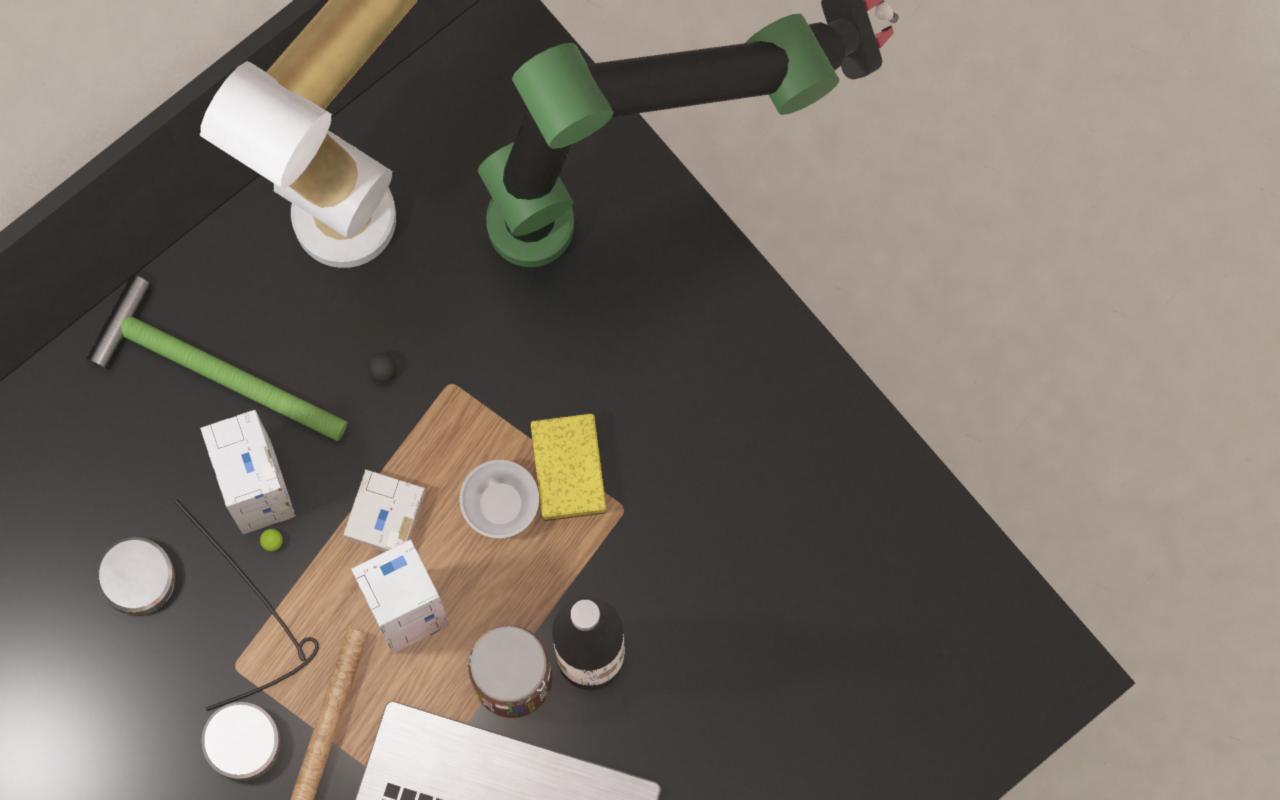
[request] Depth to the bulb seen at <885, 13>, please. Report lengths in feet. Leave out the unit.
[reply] 14.4
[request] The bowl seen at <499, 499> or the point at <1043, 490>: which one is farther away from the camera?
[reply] point at <1043, 490>
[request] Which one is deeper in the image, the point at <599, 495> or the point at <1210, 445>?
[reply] point at <1210, 445>
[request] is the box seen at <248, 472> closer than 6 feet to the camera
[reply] nope
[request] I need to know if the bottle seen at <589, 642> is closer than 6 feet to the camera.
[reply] nope
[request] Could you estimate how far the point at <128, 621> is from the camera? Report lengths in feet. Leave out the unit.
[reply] 14.3
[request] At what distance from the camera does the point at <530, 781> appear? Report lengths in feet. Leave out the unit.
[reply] 14.2
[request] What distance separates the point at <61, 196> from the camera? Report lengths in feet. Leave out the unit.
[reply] 14.2
